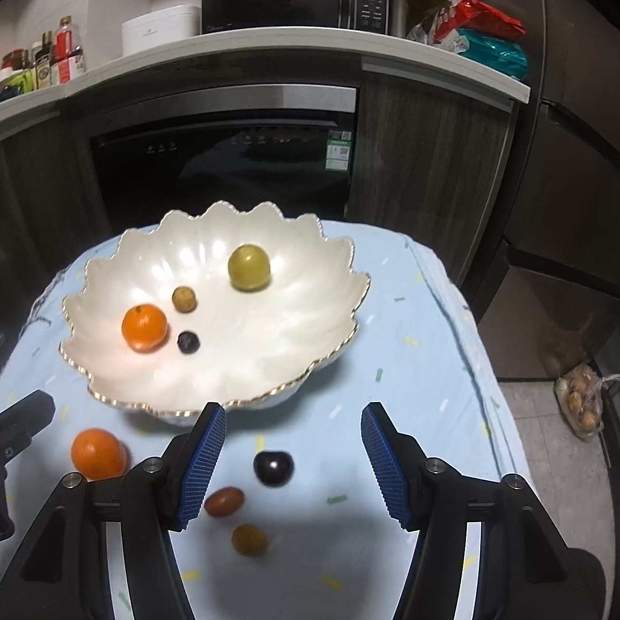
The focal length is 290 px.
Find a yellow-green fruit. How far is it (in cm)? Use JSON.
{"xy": [247, 263], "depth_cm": 29.3}
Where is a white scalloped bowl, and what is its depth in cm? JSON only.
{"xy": [263, 341], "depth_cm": 26.9}
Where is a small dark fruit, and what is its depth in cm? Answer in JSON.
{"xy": [274, 468], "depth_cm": 17.7}
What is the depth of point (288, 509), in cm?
17.3
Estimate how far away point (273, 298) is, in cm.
31.0
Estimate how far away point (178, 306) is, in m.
0.283
